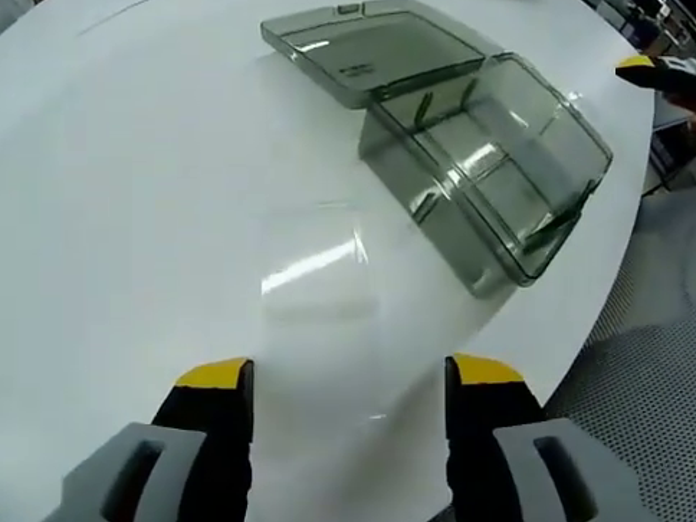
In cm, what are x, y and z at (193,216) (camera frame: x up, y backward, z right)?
(2.2, -14.7, -8.3)

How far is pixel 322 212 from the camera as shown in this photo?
0.519ft

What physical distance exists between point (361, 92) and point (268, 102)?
2.98 inches

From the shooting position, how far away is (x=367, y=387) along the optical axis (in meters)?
0.134

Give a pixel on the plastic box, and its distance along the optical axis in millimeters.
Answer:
(498, 171), 185 millimeters

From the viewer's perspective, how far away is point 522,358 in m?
0.148

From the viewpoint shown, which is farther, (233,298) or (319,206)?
(319,206)

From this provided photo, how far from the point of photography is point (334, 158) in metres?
0.170

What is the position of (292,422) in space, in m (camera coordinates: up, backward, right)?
(-0.075, -0.124, -0.025)

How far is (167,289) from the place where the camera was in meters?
0.133

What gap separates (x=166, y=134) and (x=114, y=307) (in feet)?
0.371

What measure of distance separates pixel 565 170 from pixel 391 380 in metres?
0.213

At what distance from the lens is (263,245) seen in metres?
0.148

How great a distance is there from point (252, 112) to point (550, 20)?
66.2 centimetres

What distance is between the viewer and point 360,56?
169mm

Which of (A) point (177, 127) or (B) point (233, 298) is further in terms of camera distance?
(A) point (177, 127)

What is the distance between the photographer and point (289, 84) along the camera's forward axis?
7.31 inches

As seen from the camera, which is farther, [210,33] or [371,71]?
[210,33]
